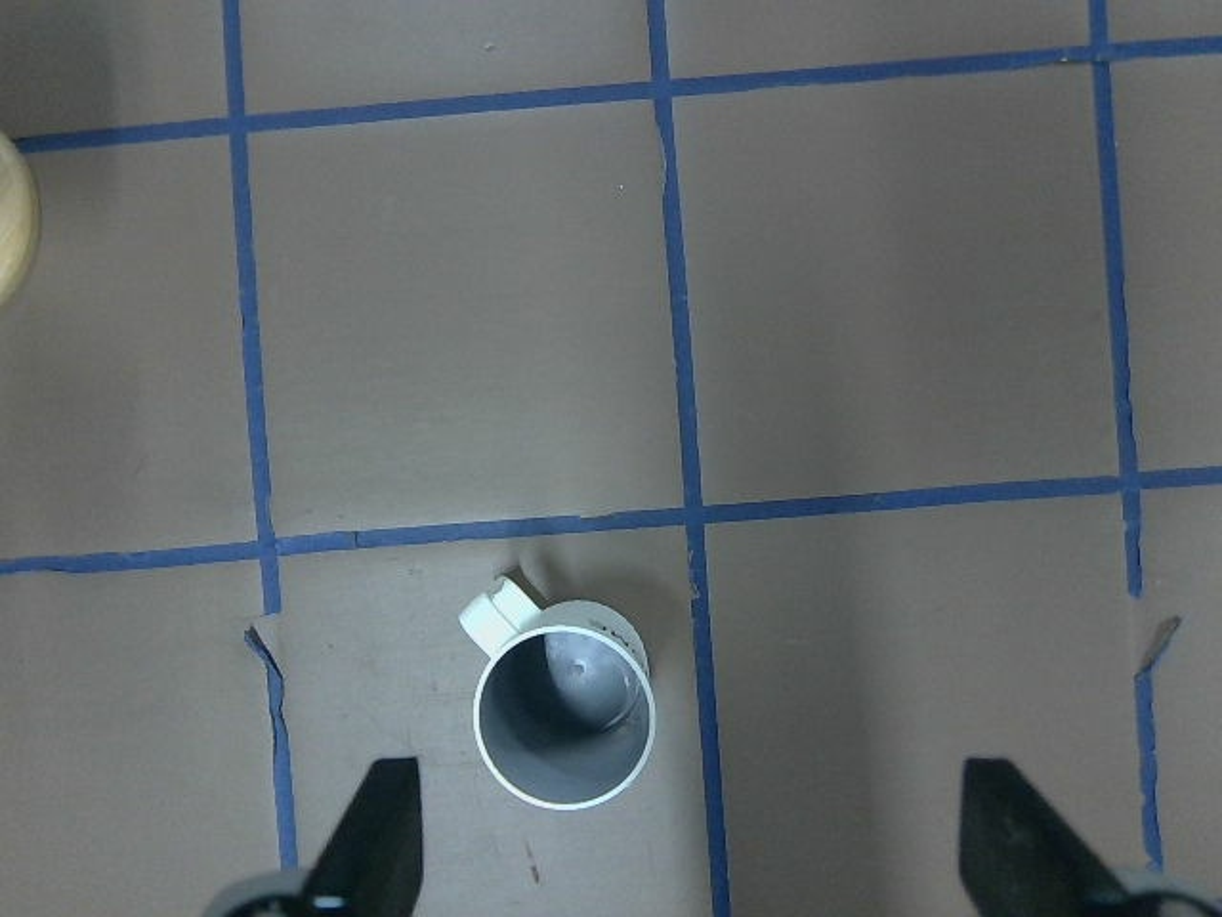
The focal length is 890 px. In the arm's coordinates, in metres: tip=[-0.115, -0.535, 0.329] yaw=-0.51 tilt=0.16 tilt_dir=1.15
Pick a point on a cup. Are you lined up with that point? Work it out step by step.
Cup: pixel (566, 715)
Where the gripper would land: (652, 591)
Gap right in the picture ≈ -0.050 m
Gap up in the picture ≈ -0.068 m
Picture right, in the arm's axes = (cos(yaw), sin(yaw)) = (cos(-0.51), sin(-0.51)) = (0.873, -0.488)
Picture up, in the arm's axes = (-sin(yaw), cos(yaw)) = (0.488, 0.873)
Move = gap right × picture right + gap up × picture up = -0.050 × (0.873, -0.488) + (-0.068) × (0.488, 0.873) = (-0.077, -0.035) m
Target = tip + move = (-0.115, -0.535) + (-0.077, -0.035) = (-0.192, -0.570) m
Length of the move = √((-0.077)² + (-0.035)²) = 0.085 m
Lined up (within 0.02 m)? 0.085 ≥ 0.02, so no
